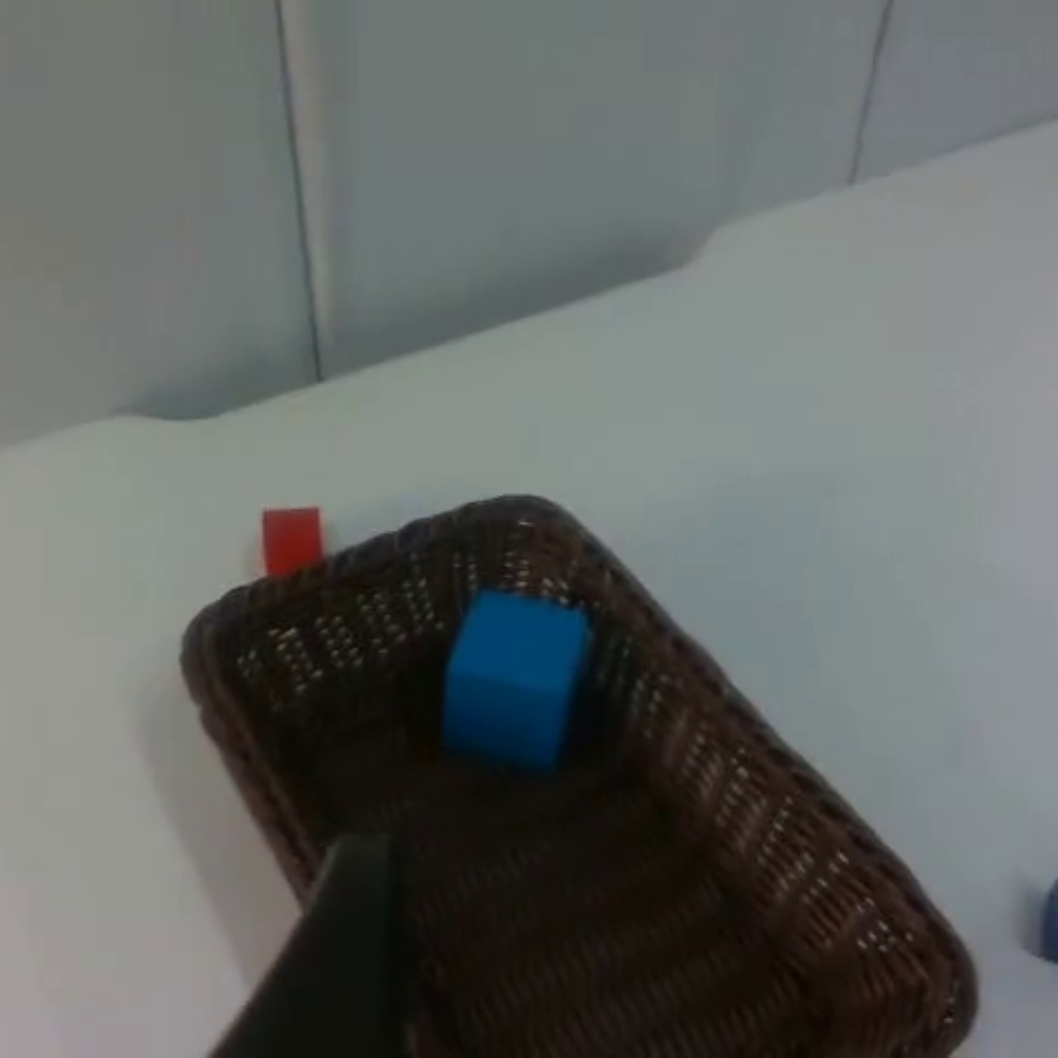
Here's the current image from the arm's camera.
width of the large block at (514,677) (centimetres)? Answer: 5.4 centimetres.
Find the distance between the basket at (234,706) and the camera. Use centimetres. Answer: 53.7 centimetres.
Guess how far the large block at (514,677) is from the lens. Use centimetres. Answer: 54.6 centimetres.
